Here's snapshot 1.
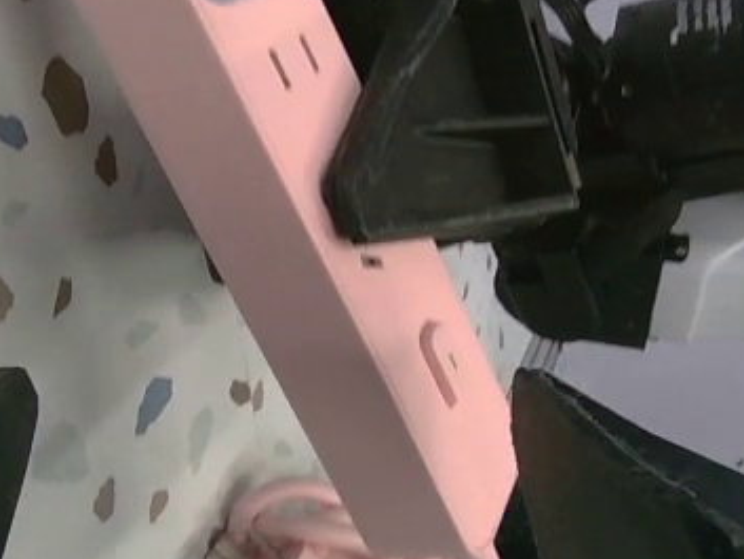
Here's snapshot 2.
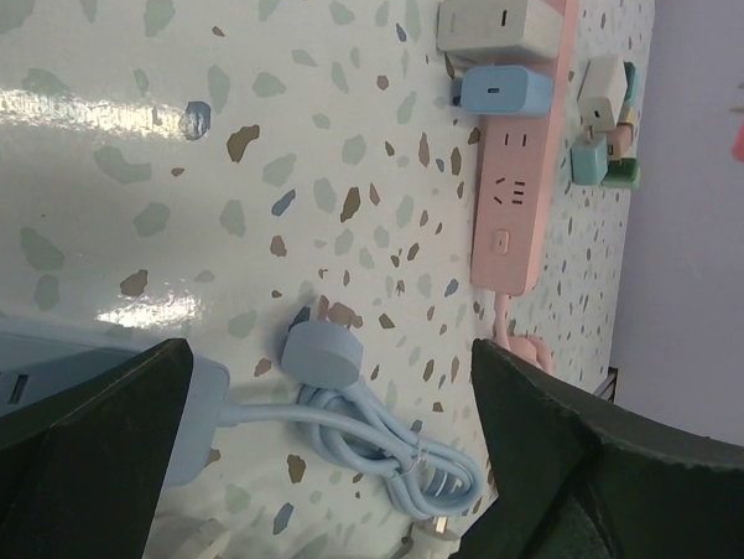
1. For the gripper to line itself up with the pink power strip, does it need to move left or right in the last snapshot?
right
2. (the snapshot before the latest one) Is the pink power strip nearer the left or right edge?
left
